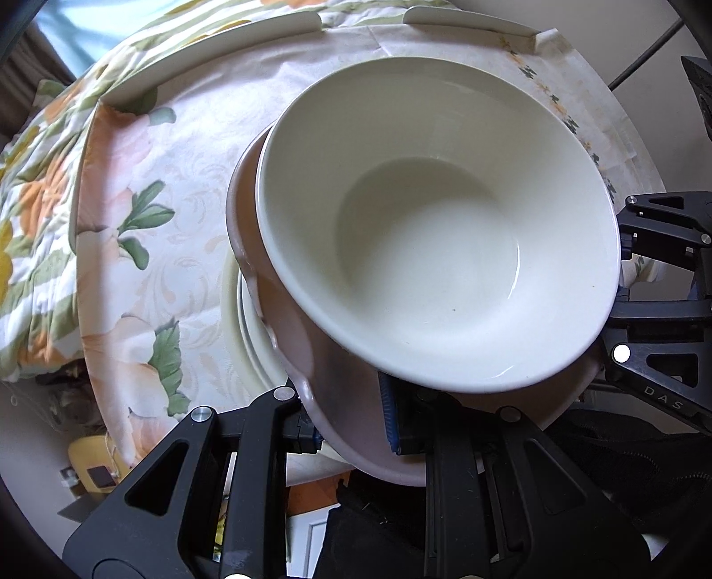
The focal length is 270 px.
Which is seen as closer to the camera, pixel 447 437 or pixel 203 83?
pixel 447 437

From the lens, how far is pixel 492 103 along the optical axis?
0.093 metres

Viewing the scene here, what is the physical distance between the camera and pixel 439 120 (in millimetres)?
108

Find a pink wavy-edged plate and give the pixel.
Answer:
[289,329]

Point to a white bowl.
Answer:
(427,249)

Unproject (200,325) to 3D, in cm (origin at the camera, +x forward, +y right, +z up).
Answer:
(15.2, -10.0, -3.2)

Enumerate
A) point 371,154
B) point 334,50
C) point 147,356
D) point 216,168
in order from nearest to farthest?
point 371,154, point 147,356, point 216,168, point 334,50

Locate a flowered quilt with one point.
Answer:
(31,200)

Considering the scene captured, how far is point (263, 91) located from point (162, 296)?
7.30 inches

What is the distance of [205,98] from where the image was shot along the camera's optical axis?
0.612 feet

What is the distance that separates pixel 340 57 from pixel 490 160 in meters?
0.199

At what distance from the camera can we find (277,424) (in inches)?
2.63

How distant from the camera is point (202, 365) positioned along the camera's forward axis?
0.479 ft

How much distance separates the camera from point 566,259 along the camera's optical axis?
0.088 meters

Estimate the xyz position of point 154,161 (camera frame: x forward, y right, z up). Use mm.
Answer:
(170, -174, 98)

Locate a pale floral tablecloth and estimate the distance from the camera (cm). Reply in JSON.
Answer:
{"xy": [186, 267], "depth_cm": 15.8}

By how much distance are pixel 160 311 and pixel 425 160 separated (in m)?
0.188

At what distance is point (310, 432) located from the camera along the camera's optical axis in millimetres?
68

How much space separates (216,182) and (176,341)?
0.114 metres

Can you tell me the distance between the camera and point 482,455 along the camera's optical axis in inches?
2.43

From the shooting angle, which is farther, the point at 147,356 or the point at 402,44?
the point at 402,44
